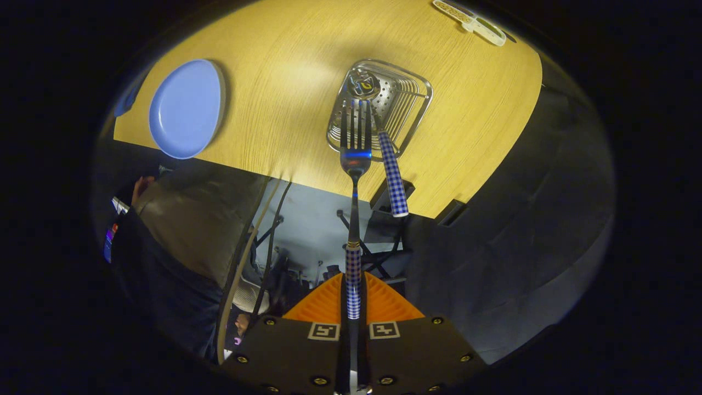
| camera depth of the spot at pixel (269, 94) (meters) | 0.191 |
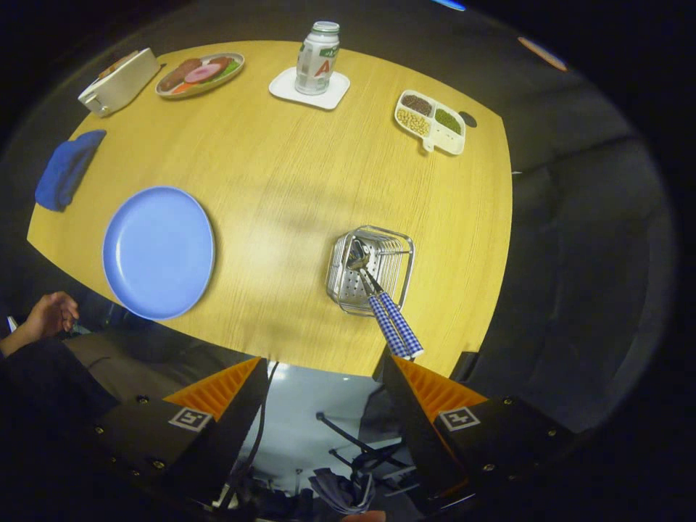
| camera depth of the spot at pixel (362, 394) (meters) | 1.139 |
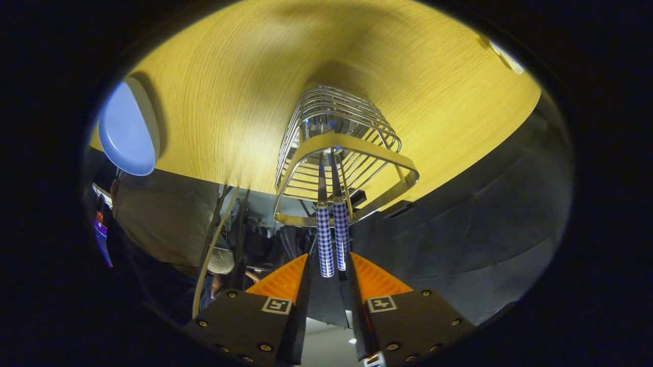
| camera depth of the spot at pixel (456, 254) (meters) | 0.535 |
